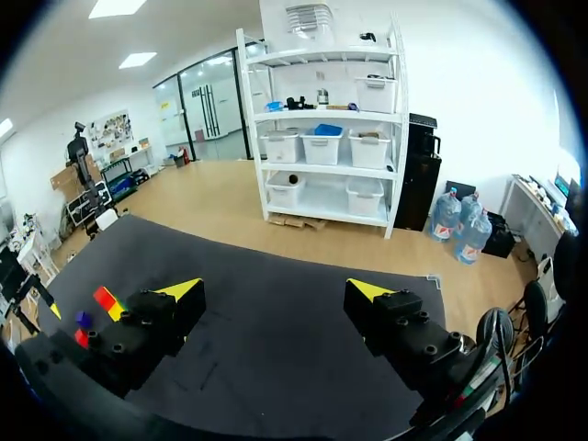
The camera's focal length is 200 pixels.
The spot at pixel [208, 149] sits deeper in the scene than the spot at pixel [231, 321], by 3.64 meters.
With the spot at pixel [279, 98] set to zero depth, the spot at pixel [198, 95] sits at 1.56 meters.
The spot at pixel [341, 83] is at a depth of 1.36 meters.
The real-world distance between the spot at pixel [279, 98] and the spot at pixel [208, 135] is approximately 2.66 meters.
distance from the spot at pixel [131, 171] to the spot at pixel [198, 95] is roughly 2.19 meters
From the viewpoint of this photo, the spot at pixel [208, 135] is 3.74 meters away.
